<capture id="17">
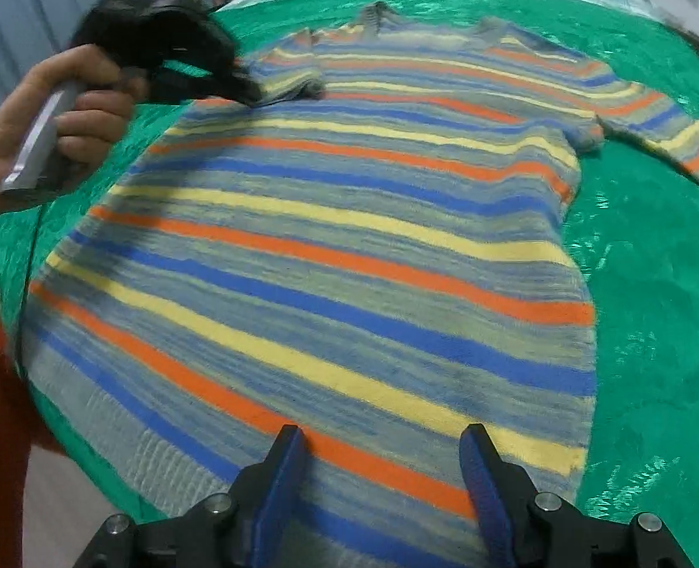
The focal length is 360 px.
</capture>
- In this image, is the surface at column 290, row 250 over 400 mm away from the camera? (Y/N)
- N
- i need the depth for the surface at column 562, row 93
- 236 mm
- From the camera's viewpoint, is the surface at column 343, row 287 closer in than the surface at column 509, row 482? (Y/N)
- N
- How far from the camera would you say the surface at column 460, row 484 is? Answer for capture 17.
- 102 mm
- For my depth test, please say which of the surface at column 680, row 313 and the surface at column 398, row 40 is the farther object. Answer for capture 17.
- the surface at column 398, row 40
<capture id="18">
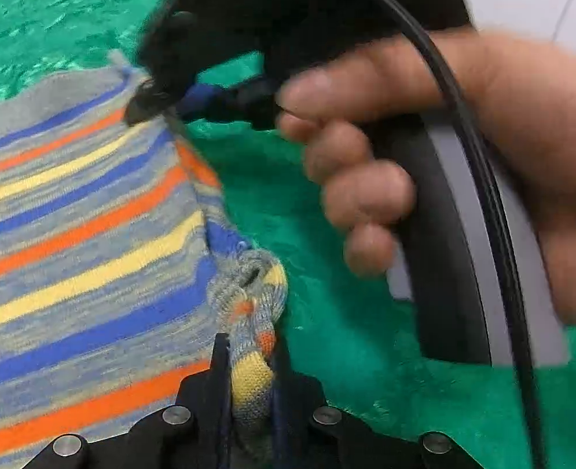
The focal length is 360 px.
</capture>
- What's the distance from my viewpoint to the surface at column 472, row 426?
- 126 mm
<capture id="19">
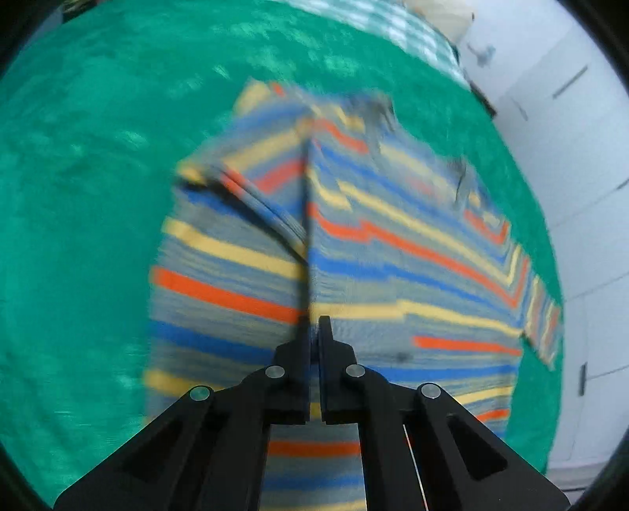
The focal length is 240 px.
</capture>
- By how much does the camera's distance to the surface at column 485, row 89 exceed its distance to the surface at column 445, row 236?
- 848 mm
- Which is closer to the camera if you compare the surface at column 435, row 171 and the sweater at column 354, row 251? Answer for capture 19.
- the sweater at column 354, row 251
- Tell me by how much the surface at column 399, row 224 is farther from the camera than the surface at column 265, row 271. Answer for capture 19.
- 58 mm
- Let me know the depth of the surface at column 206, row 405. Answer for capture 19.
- 57 mm
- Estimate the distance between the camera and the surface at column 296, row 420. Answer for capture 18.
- 73 mm
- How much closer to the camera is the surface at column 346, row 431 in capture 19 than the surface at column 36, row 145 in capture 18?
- 40 mm
